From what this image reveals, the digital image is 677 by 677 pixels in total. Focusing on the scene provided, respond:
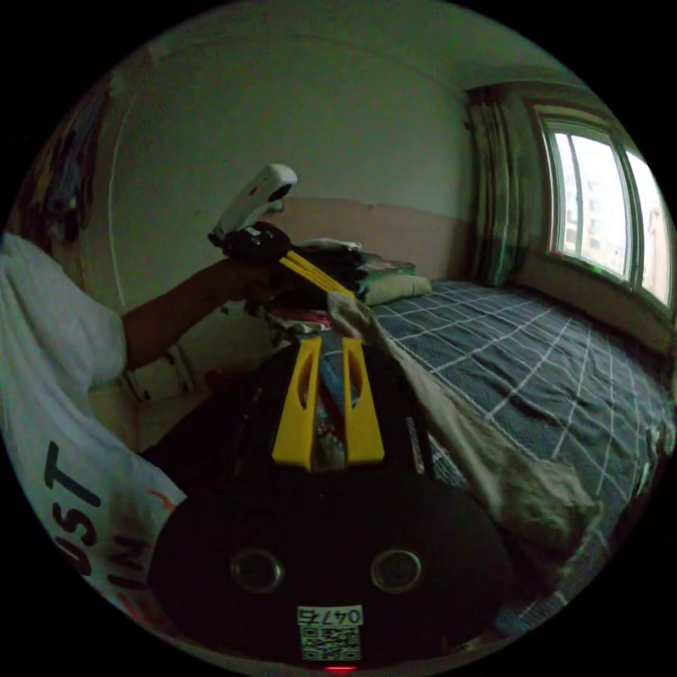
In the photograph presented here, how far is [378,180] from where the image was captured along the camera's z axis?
1010 mm

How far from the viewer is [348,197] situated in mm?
1010

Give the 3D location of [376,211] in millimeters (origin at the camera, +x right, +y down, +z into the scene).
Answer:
(238, -842, 1108)

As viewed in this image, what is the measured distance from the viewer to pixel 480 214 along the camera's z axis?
130.3 centimetres

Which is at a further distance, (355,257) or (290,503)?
(355,257)

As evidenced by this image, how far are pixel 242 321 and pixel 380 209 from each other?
44.63 inches

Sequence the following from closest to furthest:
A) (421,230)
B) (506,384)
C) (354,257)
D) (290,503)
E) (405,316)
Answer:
1. (290,503)
2. (506,384)
3. (354,257)
4. (405,316)
5. (421,230)

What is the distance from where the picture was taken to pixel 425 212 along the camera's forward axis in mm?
1231

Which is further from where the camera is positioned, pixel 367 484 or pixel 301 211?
pixel 301 211

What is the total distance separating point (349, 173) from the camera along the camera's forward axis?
3.071ft

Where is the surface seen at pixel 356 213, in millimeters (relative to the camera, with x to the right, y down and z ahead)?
(101, -790, 1072)

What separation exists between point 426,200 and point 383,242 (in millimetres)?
526

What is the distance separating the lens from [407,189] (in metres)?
1.099

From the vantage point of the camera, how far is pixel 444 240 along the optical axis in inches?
55.24

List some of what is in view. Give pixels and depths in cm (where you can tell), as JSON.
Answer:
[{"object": "beige pants", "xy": [537, 501]}, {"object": "window", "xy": [606, 211]}, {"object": "pillows", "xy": [388, 285], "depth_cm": 94.1}, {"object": "bed", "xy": [537, 367]}]

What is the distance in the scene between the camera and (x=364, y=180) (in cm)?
98.2

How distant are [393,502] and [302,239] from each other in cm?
119.5

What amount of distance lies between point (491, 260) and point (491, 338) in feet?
3.975
